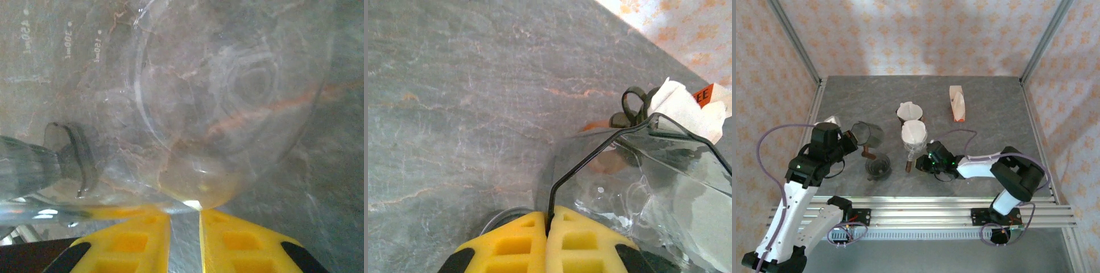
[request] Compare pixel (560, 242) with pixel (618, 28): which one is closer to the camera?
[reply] Pixel (560, 242).
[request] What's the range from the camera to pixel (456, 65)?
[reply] 35.5 cm.
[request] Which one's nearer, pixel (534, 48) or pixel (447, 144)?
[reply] Pixel (447, 144).
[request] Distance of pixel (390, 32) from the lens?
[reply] 32.4 cm.
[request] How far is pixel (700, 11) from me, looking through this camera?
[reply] 54.2 cm.
